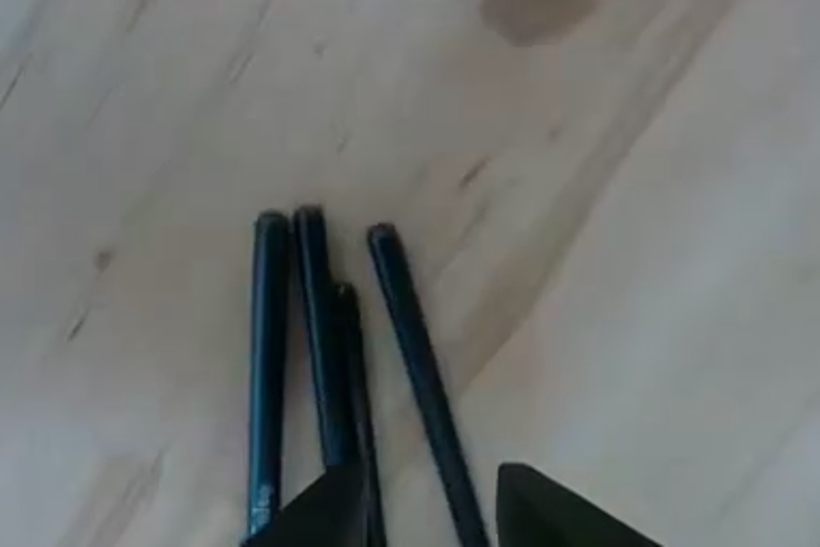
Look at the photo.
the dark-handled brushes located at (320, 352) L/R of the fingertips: Left
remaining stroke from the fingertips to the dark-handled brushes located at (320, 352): 15 millimetres
